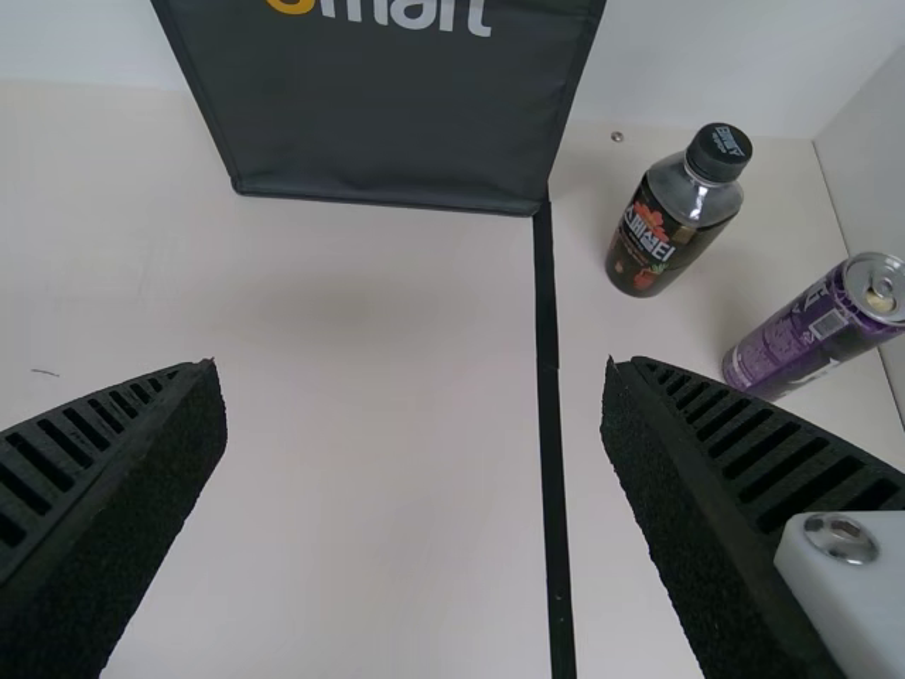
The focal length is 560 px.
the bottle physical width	0.073 metres
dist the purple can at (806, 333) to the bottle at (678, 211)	0.123 metres
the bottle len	0.163 metres
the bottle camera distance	0.408 metres
